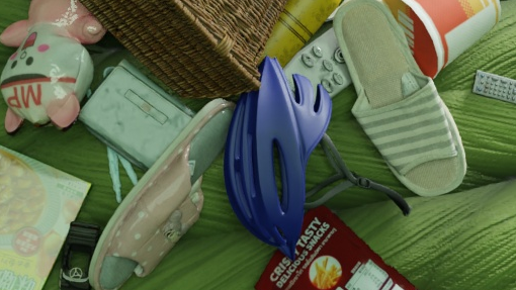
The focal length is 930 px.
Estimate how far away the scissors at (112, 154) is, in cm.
116.4
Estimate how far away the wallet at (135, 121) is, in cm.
114.7
